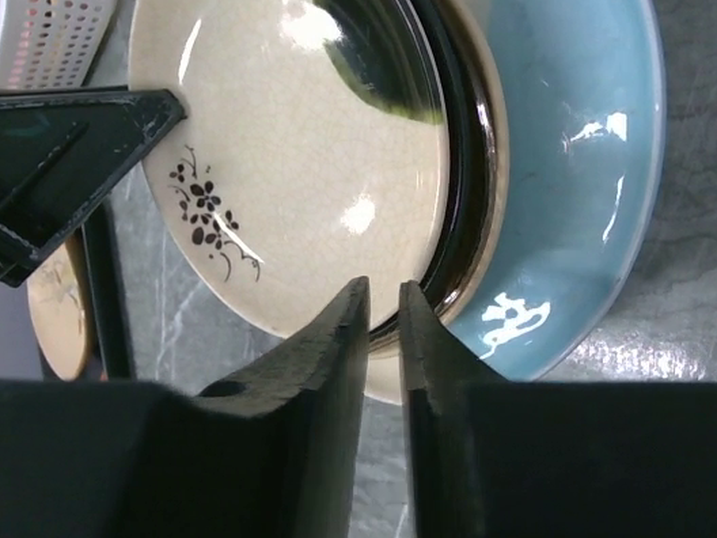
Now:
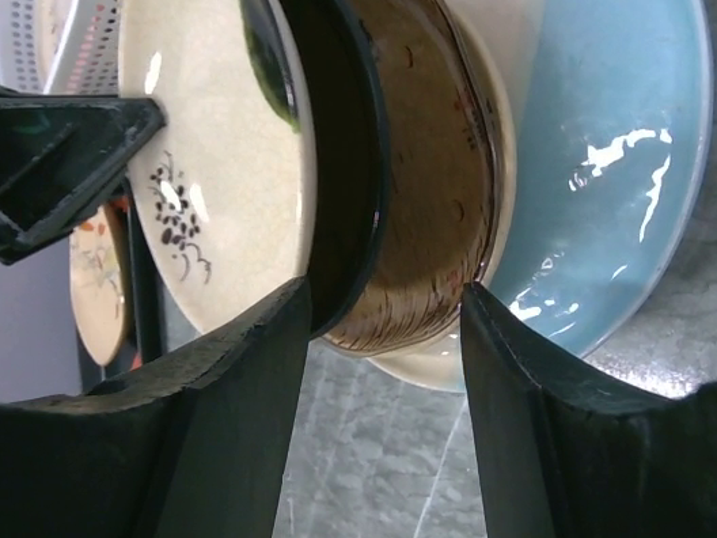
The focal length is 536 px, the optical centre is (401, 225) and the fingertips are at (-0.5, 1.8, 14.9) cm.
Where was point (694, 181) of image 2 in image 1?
[652, 183]
